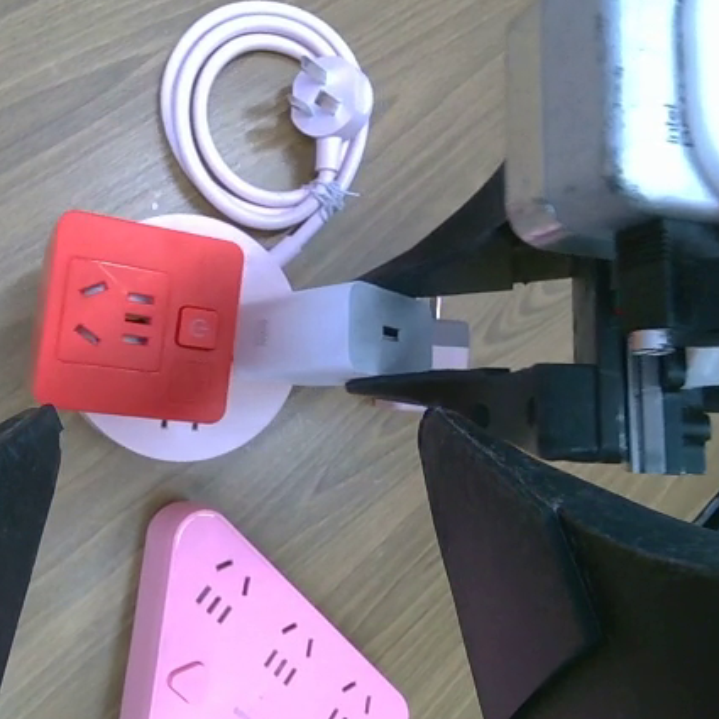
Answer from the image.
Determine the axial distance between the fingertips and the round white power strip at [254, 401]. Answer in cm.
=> 7.7 cm
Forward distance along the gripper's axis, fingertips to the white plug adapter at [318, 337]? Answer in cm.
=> 6.6 cm
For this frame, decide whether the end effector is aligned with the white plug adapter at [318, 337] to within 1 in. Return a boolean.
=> false
